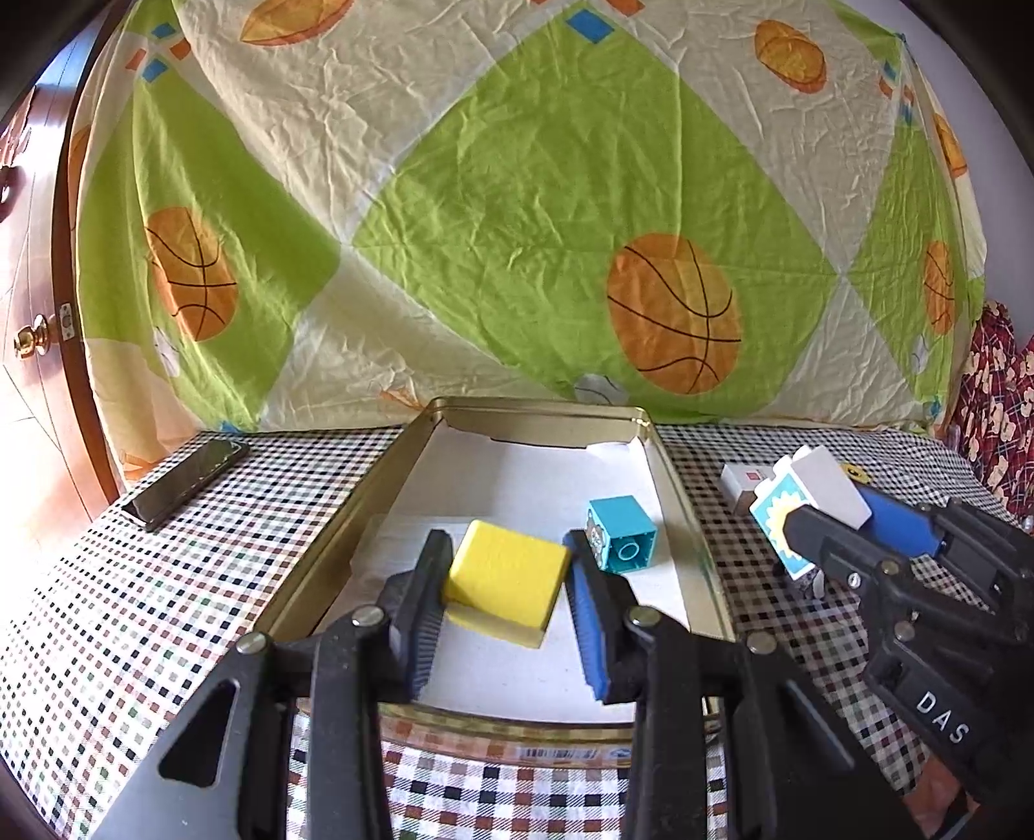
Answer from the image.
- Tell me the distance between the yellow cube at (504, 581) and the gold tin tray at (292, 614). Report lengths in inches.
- roughly 4.9in
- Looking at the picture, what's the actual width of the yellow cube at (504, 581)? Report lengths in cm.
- roughly 2.8cm
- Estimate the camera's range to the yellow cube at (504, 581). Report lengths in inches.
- roughly 3.8in
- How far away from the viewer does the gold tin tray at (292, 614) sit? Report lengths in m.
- roughly 0.154m
